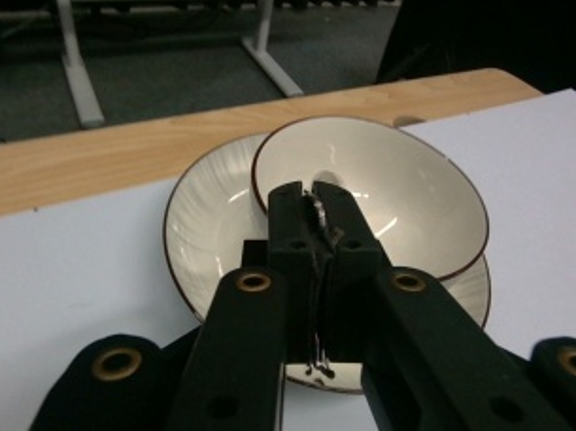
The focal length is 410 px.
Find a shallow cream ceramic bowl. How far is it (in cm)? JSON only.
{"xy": [420, 201], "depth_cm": 22.4}
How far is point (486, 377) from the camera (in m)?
0.05
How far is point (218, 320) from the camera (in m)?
0.06
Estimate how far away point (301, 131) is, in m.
0.22
